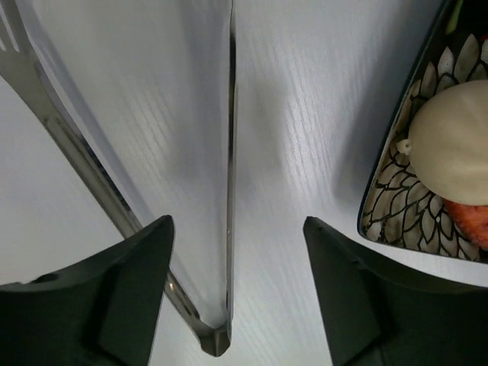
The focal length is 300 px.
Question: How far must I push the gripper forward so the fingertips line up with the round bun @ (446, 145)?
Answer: Approximately 1.6 centimetres.

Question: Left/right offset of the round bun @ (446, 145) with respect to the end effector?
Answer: It's 9.0 centimetres to the right.

